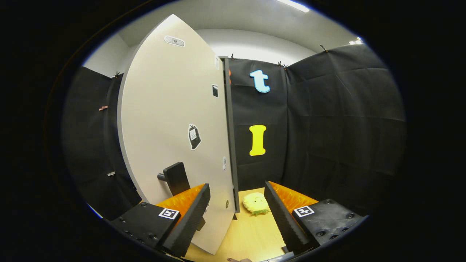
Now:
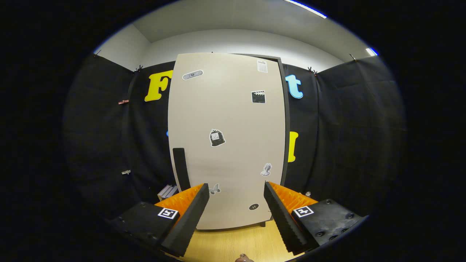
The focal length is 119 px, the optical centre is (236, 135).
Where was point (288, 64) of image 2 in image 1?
[255, 60]
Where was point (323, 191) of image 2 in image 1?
[300, 183]
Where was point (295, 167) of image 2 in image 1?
[267, 160]
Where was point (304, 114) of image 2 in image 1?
[272, 107]
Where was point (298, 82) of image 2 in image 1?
[265, 77]
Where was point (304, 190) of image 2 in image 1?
[281, 182]
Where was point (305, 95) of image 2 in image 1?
[272, 88]
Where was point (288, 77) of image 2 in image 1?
[254, 73]
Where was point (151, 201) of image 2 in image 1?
[137, 200]
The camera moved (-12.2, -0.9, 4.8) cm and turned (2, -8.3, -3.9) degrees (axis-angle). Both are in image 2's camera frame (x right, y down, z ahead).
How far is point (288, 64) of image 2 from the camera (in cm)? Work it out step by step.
Same point in image 1: (255, 60)
Lens distortion: too large to triangulate
Estimated depth ≈ 86.7 cm
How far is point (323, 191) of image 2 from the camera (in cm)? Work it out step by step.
Same point in image 1: (300, 183)
Lens distortion: too large to triangulate
Estimated depth ≈ 81.2 cm
